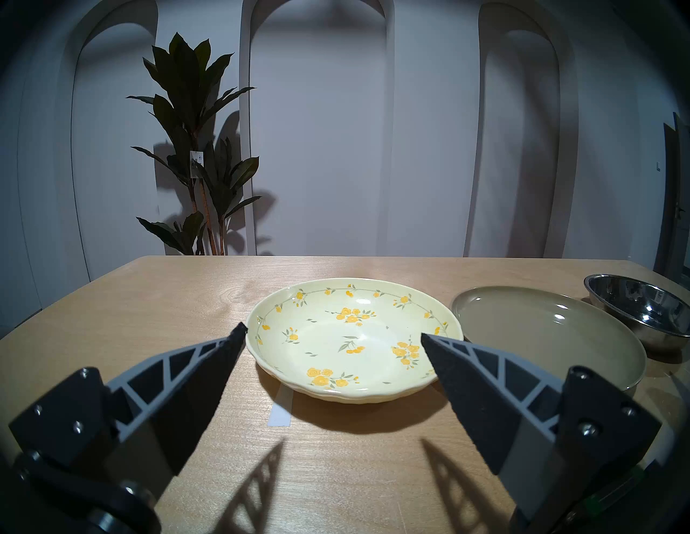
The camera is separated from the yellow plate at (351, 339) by 0.24 metres.
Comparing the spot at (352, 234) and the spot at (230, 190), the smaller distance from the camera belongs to the spot at (230, 190).
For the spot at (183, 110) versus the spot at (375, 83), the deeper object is the spot at (375, 83).
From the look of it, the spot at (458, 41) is 1.20 metres from the camera.
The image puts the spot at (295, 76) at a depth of 1.38 metres.
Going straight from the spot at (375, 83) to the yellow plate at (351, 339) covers 1.62 metres.
